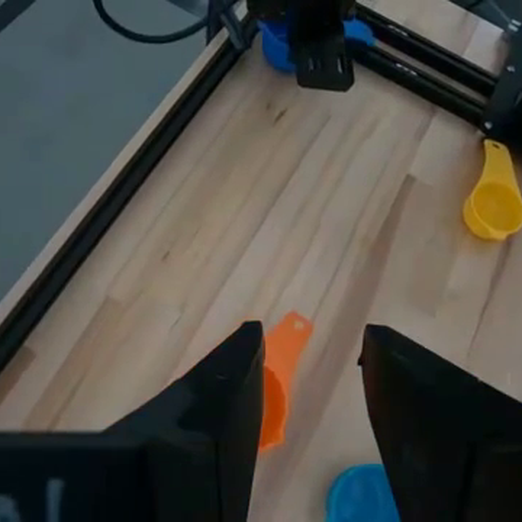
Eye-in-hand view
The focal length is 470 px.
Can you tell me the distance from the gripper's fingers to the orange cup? about 32.0 centimetres
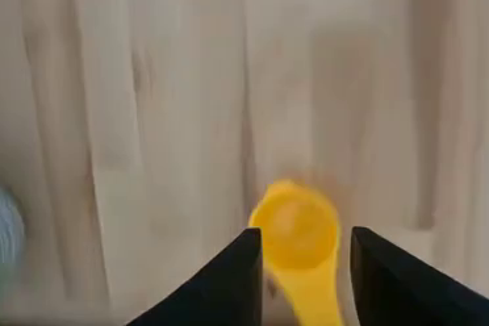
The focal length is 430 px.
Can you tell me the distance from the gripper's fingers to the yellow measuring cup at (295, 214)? about 20.4 centimetres
